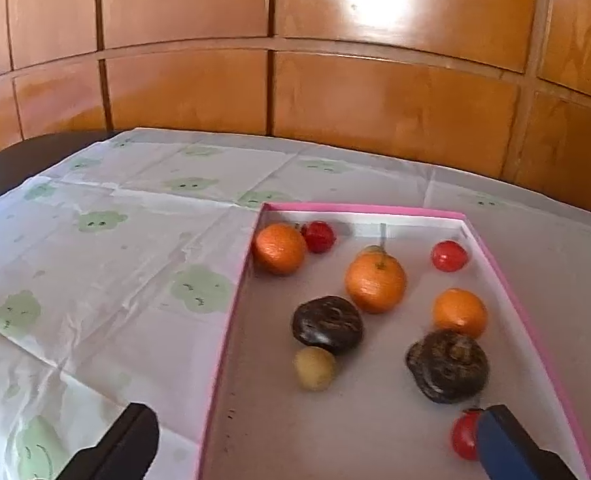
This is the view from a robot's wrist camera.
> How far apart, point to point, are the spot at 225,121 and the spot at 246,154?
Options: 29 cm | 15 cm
15 cm
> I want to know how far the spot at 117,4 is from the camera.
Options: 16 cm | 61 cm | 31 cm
61 cm
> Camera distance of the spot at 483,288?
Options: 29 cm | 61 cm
29 cm
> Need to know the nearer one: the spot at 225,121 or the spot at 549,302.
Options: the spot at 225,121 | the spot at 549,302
the spot at 549,302
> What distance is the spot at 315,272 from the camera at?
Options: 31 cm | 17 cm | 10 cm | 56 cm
31 cm
